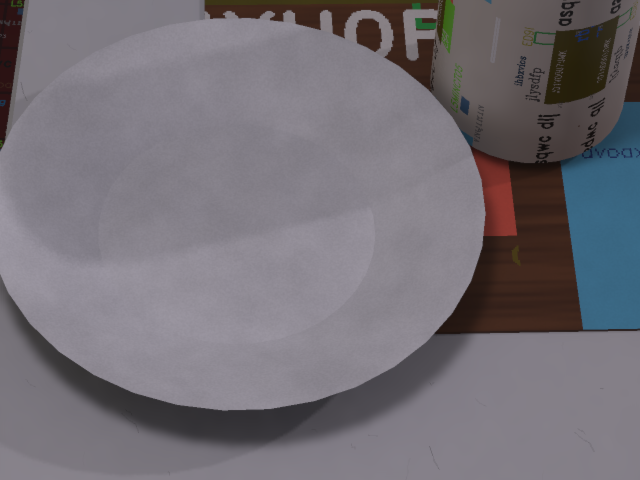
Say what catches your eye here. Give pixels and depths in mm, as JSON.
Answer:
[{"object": "plate", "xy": [237, 214], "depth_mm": 853}]

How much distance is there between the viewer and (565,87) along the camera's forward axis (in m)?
0.837

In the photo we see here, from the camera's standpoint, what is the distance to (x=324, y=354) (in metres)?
0.808

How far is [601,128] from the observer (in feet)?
2.853

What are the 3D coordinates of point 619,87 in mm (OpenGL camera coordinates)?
(108, 55, -860)

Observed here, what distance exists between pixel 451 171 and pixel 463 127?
2.6 centimetres

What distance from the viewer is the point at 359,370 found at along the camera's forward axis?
79.6 centimetres

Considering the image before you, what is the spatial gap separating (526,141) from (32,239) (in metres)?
0.181

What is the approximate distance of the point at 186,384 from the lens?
31.22 inches

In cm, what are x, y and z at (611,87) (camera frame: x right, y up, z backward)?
(10.5, 5.5, -85.2)

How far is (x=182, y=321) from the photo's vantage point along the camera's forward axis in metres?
0.824

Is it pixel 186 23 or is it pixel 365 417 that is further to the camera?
pixel 186 23

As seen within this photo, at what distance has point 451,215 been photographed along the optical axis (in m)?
0.840

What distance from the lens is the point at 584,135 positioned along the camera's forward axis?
865 millimetres

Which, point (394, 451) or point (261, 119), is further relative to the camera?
point (261, 119)

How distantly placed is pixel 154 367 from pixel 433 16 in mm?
203

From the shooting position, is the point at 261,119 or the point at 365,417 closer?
the point at 365,417

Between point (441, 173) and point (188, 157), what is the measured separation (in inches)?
3.68
